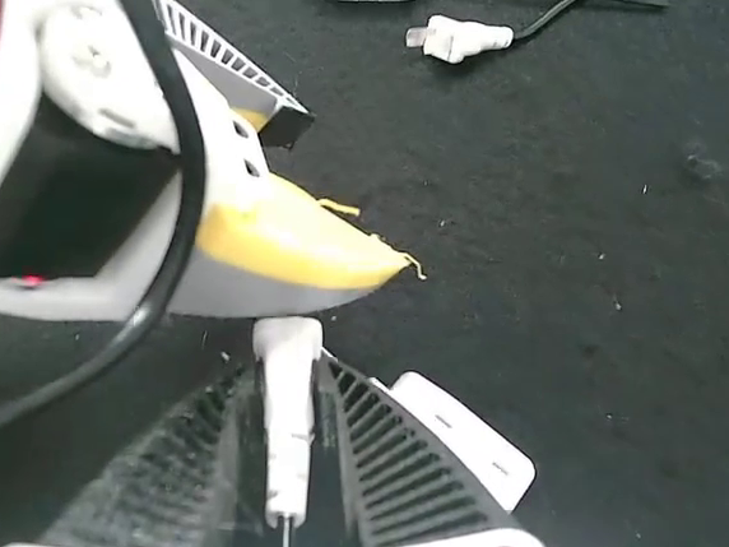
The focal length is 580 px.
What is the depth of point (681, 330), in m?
0.224
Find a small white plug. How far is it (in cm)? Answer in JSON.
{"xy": [287, 440], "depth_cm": 11.8}
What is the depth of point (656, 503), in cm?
19.6
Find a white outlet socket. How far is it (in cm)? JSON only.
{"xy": [465, 443], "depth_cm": 17.3}
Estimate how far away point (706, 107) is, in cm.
27.5
